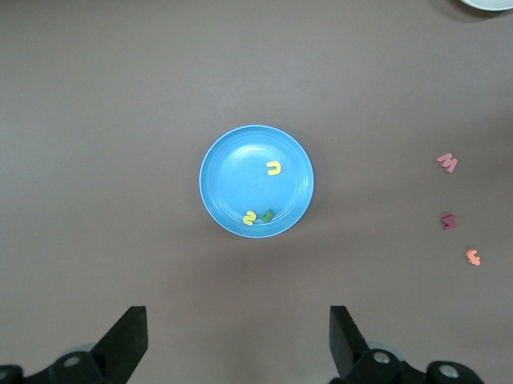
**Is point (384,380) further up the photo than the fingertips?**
no

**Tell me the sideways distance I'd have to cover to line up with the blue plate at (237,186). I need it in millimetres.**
29 millimetres to the left

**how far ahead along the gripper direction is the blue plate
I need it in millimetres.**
around 399 millimetres

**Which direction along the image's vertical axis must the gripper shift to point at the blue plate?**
up

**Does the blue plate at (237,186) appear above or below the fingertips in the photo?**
above

